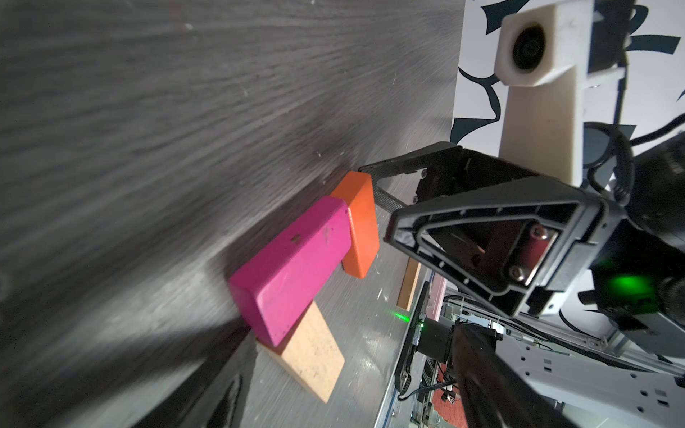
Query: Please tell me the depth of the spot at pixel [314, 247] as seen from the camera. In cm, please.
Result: 9.9 centimeters
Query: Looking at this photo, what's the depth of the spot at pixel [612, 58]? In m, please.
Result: 0.101 meters
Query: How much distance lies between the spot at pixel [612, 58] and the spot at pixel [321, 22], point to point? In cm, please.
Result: 12.9 centimeters
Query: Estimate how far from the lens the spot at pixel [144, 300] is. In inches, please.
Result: 2.5 inches
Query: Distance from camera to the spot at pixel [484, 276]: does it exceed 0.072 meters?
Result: yes
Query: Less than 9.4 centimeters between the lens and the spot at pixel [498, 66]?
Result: no
